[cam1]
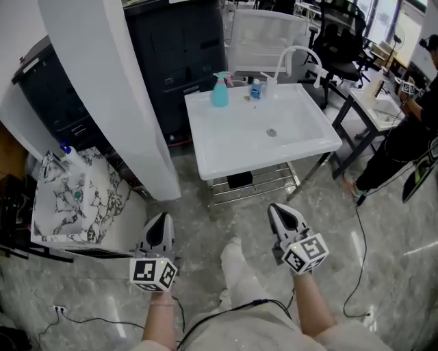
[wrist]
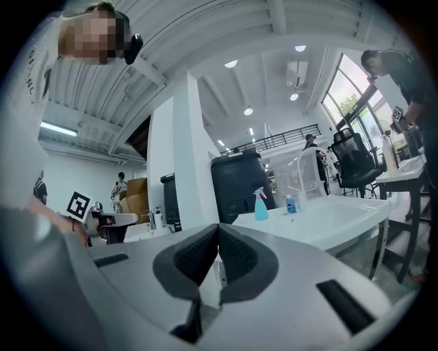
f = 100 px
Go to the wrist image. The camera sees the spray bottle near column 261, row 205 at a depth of 0.61m.
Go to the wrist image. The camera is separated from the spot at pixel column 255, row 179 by 0.89m.
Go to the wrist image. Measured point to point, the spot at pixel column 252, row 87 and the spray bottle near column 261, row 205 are 5.81m apart.
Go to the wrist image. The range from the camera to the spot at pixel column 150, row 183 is 1.28m.
